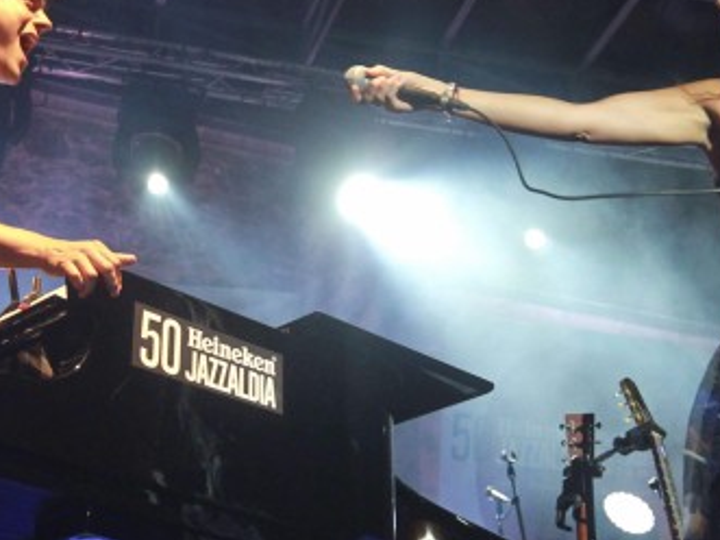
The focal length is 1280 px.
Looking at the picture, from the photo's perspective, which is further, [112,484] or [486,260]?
[486,260]

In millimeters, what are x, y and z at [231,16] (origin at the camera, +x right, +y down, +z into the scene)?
(-983, -1941, 9778)

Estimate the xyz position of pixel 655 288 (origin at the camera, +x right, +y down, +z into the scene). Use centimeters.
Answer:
(263, 16, 1143)

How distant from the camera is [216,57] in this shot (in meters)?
9.08

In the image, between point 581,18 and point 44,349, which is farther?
point 581,18

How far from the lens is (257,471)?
309 cm

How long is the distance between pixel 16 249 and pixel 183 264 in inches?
319

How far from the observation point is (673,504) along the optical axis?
5367 mm

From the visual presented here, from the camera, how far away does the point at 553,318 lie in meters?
11.1

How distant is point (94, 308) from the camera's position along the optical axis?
2.83 metres

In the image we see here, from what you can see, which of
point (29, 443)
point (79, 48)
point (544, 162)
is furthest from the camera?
point (544, 162)

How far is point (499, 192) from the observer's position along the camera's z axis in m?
11.1

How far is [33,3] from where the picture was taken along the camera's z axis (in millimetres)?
3115

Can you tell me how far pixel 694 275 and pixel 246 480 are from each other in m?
8.96

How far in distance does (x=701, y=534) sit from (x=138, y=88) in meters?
7.32

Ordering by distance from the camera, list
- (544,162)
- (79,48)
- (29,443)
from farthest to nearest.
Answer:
(544,162)
(79,48)
(29,443)

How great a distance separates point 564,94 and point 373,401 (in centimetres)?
689

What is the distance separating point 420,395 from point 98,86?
6334 millimetres

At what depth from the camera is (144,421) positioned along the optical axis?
2.86 m

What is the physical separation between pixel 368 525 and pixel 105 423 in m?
0.81

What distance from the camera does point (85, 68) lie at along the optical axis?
30.6ft

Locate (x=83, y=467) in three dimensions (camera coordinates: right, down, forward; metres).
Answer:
(-0.59, 0.42, 2.72)

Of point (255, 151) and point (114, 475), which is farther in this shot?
point (255, 151)
